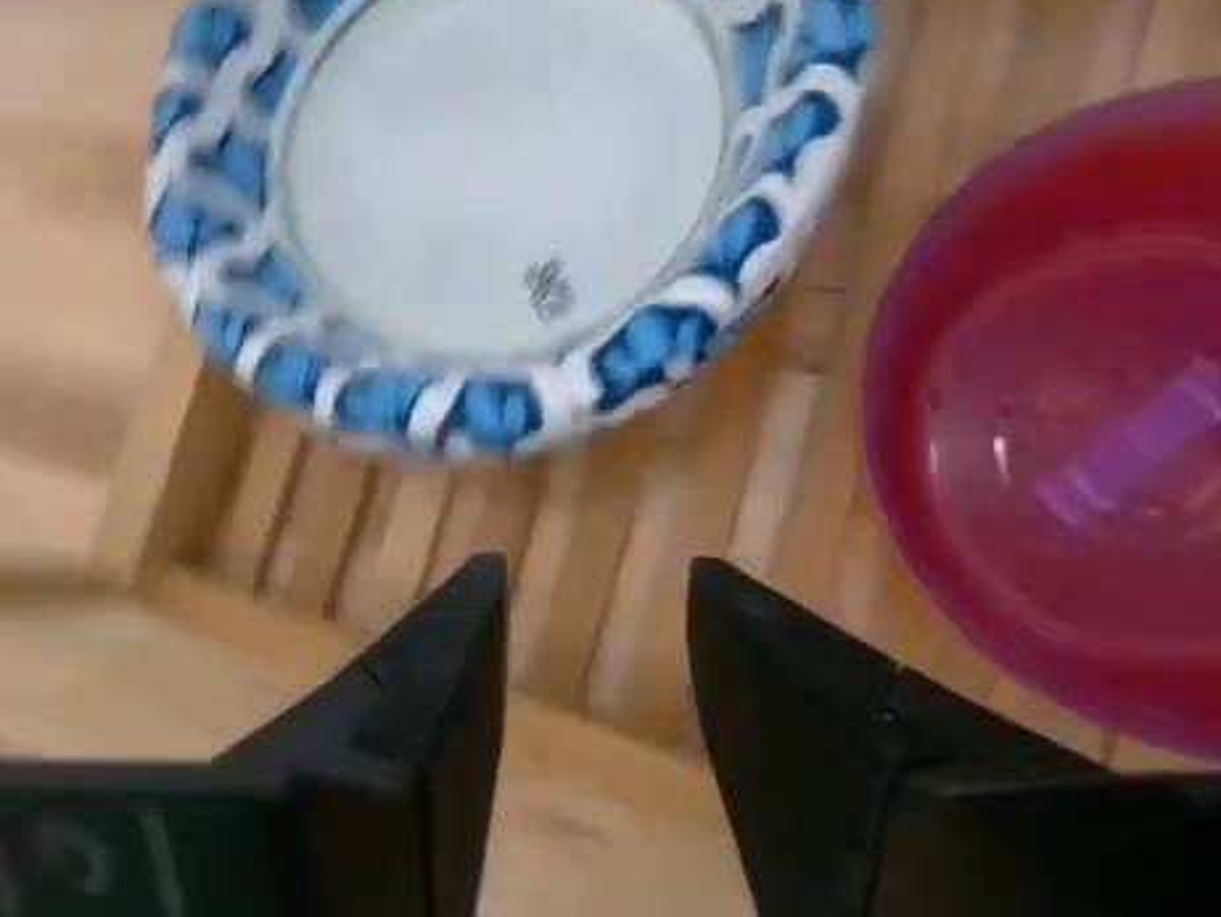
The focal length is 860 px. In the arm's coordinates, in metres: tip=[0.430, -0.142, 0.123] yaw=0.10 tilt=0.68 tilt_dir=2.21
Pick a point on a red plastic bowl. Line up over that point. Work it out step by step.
Red plastic bowl: at (1129, 418)
Where the gripper would land: (746, 613)
Offset right in the image ≈ 0.086 m
Offset up in the image ≈ 0.041 m
Image right, in the arm's axes = (cos(yaw), sin(yaw)) = (cos(0.10), sin(0.10)) = (0.995, 0.100)
Image up, in the arm's axes = (-sin(yaw), cos(yaw)) = (-0.100, 0.995)
Move = offset right × image right + offset up × image up = 0.086 × (0.995, 0.100) + 0.041 × (-0.100, 0.995) = (0.081, 0.049) m
Goal = tip + move = (0.430, -0.142) + (0.081, 0.049) = (0.511, -0.093) m
Distance to move = √(0.081² + 0.049²) = 0.095 m
Lined up before the move (within 0.02 m)? 0.095 ≥ 0.02, so no
